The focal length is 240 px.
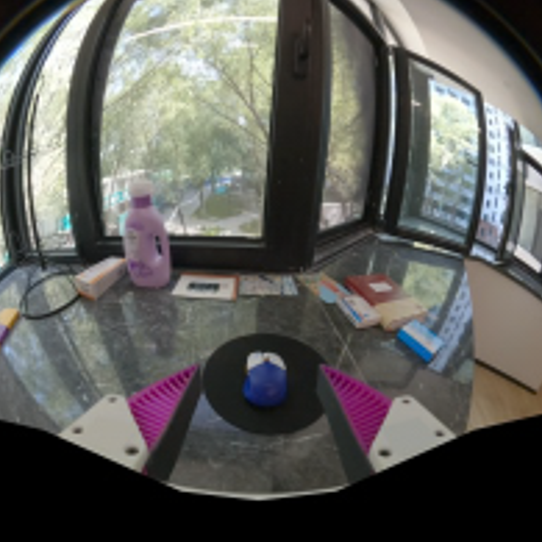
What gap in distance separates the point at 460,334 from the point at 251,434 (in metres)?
0.590

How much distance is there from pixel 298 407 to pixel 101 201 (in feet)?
2.538

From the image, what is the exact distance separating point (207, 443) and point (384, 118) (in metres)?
1.391

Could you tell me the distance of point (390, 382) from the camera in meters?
0.371

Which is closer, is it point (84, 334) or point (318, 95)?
point (84, 334)

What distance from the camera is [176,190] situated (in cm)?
63.3

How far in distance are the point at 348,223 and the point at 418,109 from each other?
30.79 inches

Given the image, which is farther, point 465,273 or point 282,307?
point 465,273

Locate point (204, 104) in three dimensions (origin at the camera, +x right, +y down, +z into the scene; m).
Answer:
(-0.172, -0.452, 0.522)

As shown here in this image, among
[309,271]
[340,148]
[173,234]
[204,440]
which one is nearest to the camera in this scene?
[204,440]

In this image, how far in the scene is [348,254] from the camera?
91.7 cm

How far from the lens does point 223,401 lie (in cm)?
32.4

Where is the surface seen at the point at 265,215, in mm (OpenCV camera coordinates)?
(-14, -151, 651)

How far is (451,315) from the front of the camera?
57.8 centimetres

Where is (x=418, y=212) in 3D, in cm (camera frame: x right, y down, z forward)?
(81.7, -32.8, 113.7)

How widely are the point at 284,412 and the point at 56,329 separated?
0.524 metres

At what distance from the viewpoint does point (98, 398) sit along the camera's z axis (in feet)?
0.890

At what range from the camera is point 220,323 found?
49.1cm

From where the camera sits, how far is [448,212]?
1.089 metres

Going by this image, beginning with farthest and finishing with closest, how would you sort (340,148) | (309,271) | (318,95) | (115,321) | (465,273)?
(465,273), (340,148), (309,271), (318,95), (115,321)

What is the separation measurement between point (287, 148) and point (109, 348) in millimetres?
596

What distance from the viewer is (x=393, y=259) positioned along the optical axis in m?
0.925

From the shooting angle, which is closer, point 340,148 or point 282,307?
point 282,307
